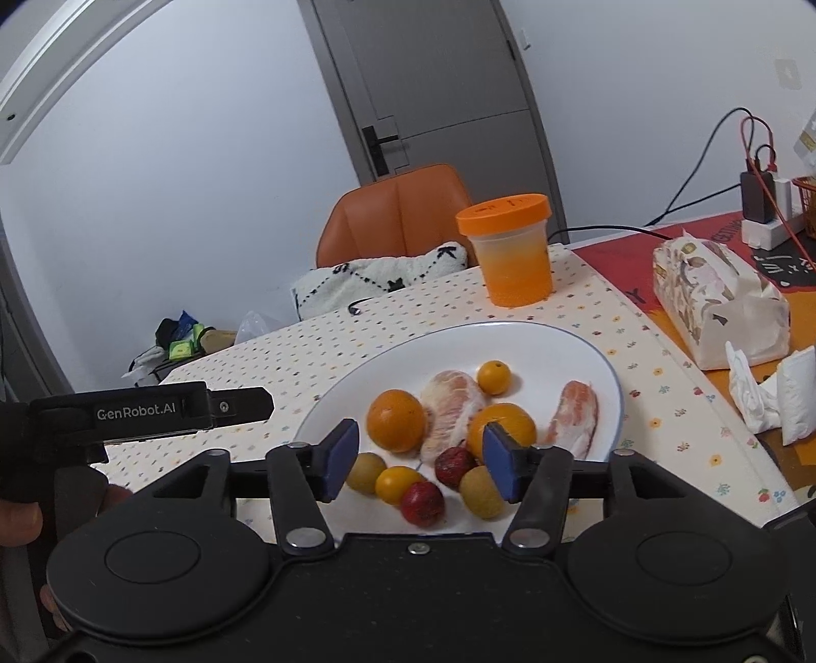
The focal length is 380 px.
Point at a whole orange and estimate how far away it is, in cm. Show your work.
Location: (395, 419)
Endpoints: (396, 389), (396, 452)
Size in pixels = 452 − 389 = 63 px
Real size ≈ 4.0 cm
Depth = focal length × real size / size in pixels = 380 × 4.0 / 63 = 24.1 cm
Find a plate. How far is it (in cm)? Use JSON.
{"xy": [542, 355], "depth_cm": 25.9}
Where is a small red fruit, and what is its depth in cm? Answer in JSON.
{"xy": [423, 503], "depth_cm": 18.2}
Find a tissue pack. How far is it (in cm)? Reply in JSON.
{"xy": [715, 298], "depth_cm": 19.9}
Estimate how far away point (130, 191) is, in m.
1.489
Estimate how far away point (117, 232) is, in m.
1.570
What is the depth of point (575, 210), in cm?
152.1
